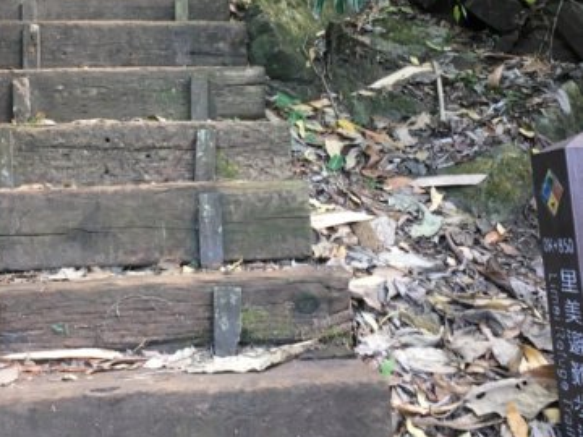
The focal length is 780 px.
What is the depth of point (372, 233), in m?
2.870
